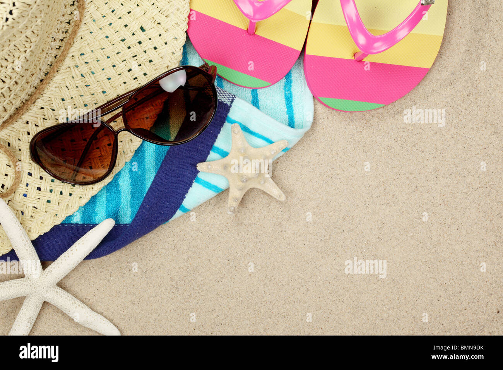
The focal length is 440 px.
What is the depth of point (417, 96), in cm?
36.2
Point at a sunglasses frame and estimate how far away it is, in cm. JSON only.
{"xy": [126, 128], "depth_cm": 32.0}
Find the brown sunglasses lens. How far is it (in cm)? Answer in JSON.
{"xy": [172, 107], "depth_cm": 32.4}
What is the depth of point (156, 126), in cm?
32.6
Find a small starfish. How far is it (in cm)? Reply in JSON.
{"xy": [246, 167], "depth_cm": 33.7}
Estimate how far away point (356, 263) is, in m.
0.362
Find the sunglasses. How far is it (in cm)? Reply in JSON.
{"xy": [140, 117], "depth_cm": 32.2}
